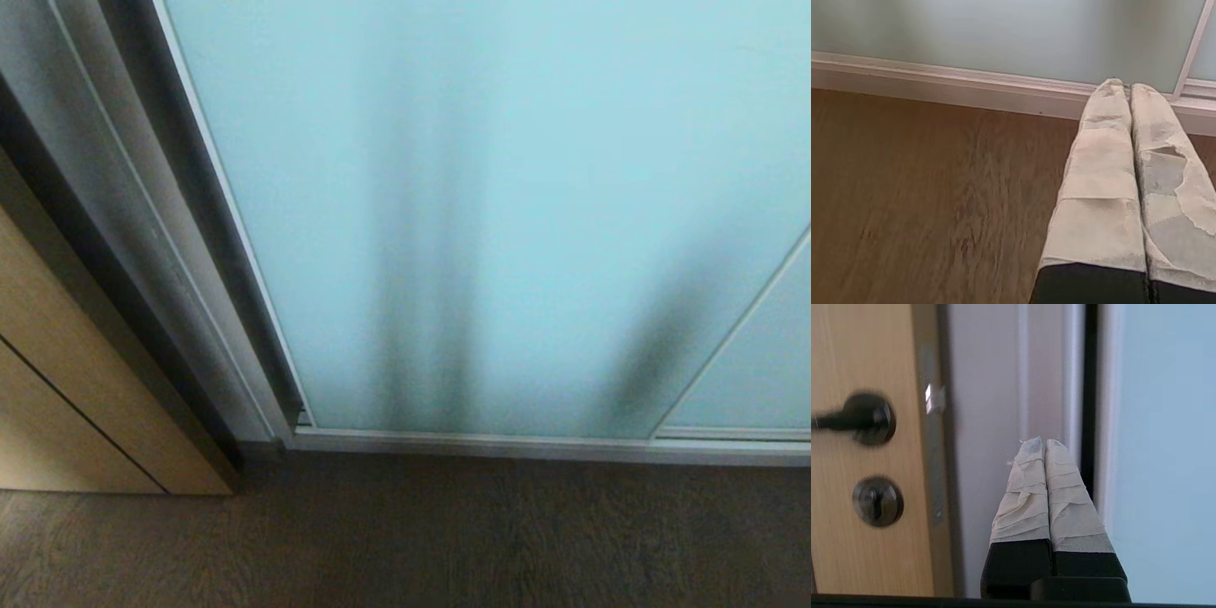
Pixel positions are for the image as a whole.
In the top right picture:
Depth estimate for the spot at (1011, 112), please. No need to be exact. 36 in
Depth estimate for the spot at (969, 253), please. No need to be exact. 31 in
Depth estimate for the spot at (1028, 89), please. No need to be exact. 34 in
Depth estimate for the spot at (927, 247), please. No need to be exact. 31 in
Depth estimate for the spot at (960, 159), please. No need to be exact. 34 in
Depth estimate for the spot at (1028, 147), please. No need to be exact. 34 in
